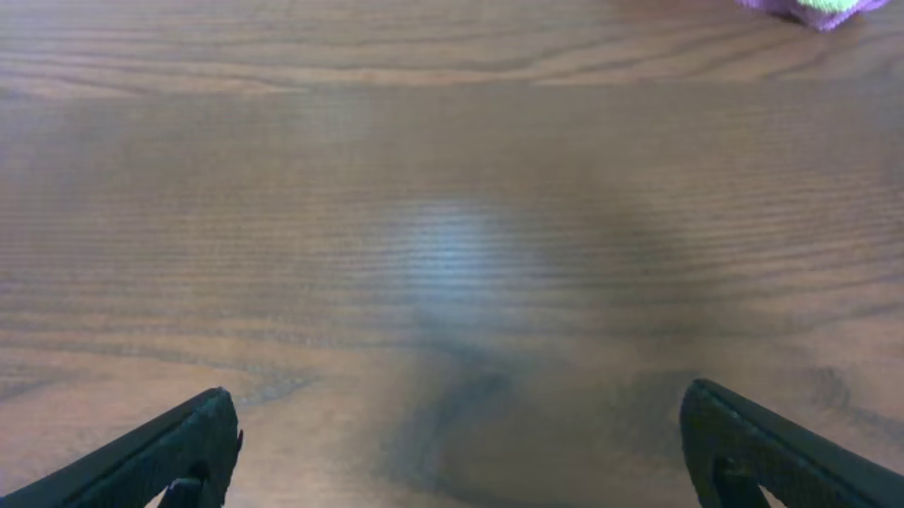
gripper aim correction toward the purple cloth at (811,20) ... Right by 0.237 m / up by 0.086 m.
estimated depth of the purple cloth at (811,20) ... 0.298 m.
